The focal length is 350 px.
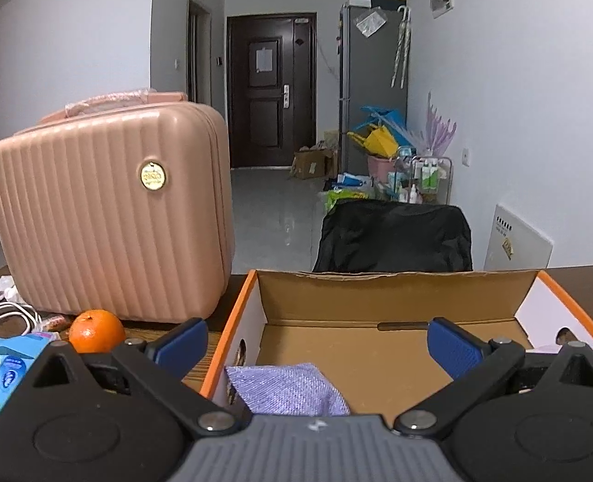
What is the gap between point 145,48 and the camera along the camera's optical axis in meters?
2.083

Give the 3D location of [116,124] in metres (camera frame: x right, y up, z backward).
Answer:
(-0.166, 0.105, -0.273)

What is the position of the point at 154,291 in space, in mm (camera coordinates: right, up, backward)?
(-151, -53, -341)

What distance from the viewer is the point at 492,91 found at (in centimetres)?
125.6

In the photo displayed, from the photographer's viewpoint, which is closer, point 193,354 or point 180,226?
point 193,354

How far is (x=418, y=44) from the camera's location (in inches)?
86.30

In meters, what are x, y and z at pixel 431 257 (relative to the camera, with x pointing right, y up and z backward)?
(0.448, -0.055, -1.088)

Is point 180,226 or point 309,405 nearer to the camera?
point 309,405

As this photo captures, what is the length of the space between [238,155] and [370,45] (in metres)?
2.614

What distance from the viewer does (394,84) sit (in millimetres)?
2582

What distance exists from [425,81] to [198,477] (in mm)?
2556

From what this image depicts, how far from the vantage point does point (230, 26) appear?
391.0 centimetres

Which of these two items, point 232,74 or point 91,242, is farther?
point 232,74

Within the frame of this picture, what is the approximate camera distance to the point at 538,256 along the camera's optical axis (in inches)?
38.70

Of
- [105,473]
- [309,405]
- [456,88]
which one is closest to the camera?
[105,473]

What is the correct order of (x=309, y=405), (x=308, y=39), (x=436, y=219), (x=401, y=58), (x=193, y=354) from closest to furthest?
(x=193, y=354), (x=309, y=405), (x=436, y=219), (x=401, y=58), (x=308, y=39)

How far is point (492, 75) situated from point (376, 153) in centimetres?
128.8

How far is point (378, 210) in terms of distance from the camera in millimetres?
1138

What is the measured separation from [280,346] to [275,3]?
15.303 ft

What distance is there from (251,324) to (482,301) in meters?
0.254

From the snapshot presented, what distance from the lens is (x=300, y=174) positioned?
4105mm

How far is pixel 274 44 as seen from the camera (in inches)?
158.15

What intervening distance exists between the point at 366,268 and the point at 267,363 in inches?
33.80
